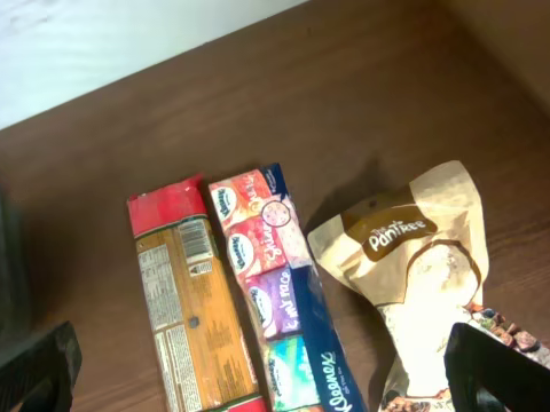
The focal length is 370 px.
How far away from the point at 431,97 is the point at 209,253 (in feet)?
1.033

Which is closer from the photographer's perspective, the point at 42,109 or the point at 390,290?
the point at 390,290

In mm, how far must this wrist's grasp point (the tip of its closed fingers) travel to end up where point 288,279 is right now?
223

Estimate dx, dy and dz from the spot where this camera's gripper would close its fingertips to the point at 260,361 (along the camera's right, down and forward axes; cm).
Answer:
(-1.0, 10.6, 24.0)

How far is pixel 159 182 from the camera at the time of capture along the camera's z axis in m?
0.447

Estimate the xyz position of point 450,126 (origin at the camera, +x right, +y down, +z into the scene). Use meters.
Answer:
(0.199, -0.090, 0.425)

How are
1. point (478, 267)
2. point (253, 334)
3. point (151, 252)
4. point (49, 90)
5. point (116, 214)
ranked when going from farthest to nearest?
point (49, 90), point (116, 214), point (151, 252), point (253, 334), point (478, 267)

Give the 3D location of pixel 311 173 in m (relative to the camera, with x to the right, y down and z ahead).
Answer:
(0.041, -0.037, 0.424)

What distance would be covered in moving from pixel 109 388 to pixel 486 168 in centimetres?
44.6

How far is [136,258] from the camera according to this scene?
41.1 cm

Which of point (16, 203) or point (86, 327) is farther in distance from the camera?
point (16, 203)

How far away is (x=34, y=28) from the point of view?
1.397 ft

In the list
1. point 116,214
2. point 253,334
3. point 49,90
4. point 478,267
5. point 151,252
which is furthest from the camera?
point 49,90

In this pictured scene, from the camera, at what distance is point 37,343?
0.254 feet

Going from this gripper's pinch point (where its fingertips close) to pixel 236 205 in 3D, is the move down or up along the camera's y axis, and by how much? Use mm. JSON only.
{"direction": "up", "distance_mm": 35}

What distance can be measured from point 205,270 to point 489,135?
0.339 metres

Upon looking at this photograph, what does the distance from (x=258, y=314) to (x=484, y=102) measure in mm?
351

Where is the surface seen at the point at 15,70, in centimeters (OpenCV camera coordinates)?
(-33.1, -17.3, 45.8)

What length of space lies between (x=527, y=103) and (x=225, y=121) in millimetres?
351

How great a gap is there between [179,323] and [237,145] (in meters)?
0.218

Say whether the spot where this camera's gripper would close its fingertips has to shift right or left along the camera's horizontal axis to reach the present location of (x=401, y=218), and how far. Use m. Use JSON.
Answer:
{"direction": "right", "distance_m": 0.113}

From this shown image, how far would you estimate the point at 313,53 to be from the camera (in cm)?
49.7

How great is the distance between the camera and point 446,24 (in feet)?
1.594

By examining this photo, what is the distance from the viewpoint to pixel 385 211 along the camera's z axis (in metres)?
0.329

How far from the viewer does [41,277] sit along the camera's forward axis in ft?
1.368

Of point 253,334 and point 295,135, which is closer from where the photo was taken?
point 253,334

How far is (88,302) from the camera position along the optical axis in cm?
39.7
